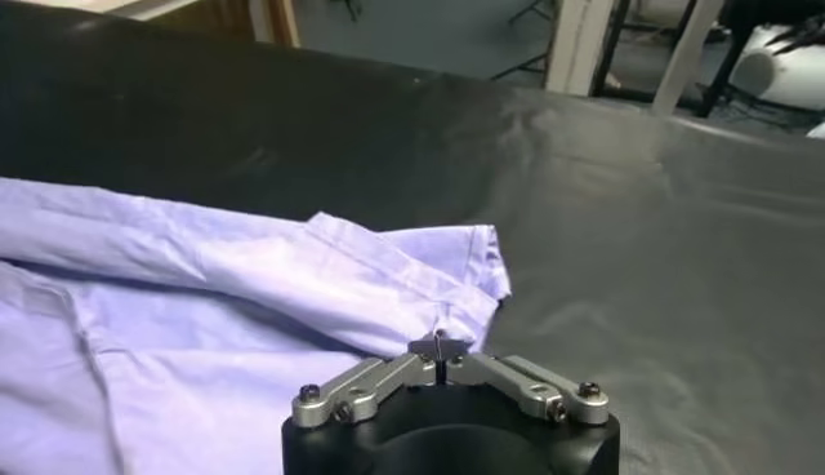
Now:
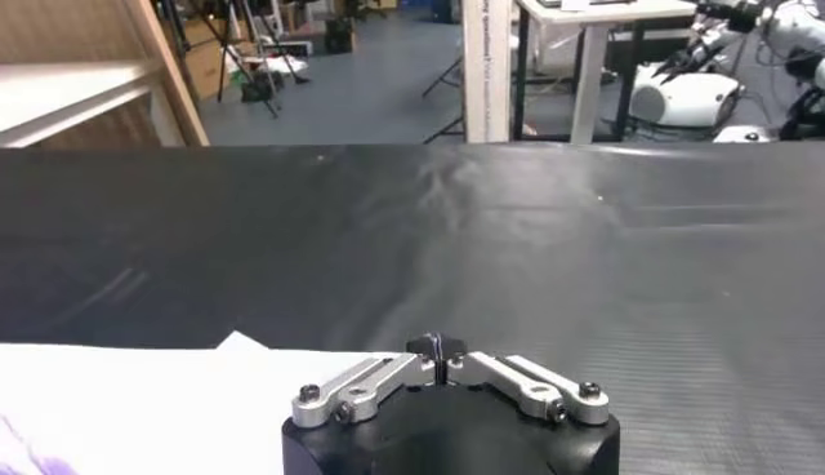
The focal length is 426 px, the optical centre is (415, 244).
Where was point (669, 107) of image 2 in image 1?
[778, 81]
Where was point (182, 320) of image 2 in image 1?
[300, 198]
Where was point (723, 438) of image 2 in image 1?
[698, 362]
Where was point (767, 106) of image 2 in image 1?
out of view
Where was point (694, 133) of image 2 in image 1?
[797, 115]
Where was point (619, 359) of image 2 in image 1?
[636, 294]
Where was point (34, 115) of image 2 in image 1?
out of view
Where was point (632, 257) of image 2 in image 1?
[672, 221]
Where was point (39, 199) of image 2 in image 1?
[177, 76]
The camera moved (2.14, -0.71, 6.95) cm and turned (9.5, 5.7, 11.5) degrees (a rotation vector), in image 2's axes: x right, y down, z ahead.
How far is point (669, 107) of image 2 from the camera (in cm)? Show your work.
Same point in image 1: (778, 81)
Lens distortion: small
Corrected for the turn = (778, 81) rotated by (-9.5, -5.7, -11.5) degrees = (666, 110)
Shift in x = 666 - 669 = -3 px, too small to triangulate
Depth by eye ≈ 222.6 cm
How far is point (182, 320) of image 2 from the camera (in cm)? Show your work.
Same point in image 1: (300, 198)
Lens distortion: small
Corrected for the turn = (300, 198) rotated by (-9.5, -5.7, -11.5) degrees = (253, 297)
Shift in x = 253 - 182 = 71 px
Pixels from centre = 253 - 415 = -162 px
Depth = (focal length * move right - pixels from centre * move ahead) / shift = (426 * 2.14 - (-162) * 6.95) / 71 = (911.64 - (-1125.9)) / 71 = 2037.54 / 71 = 28.7 cm
